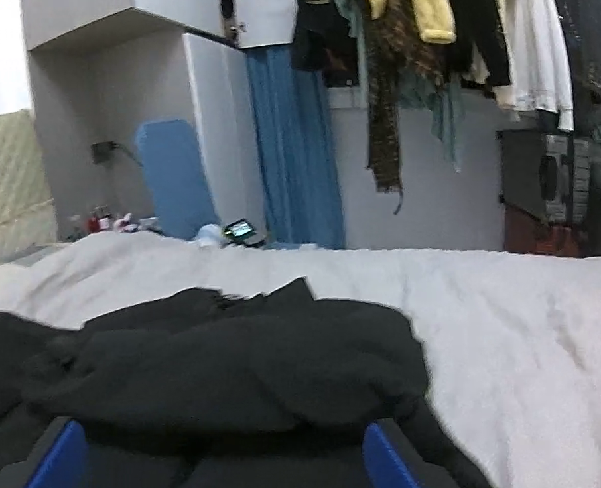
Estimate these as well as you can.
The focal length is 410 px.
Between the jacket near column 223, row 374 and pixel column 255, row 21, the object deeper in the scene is pixel column 255, row 21.
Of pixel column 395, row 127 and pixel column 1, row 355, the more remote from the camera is pixel column 395, row 127.
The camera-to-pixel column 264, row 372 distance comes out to 352 mm.
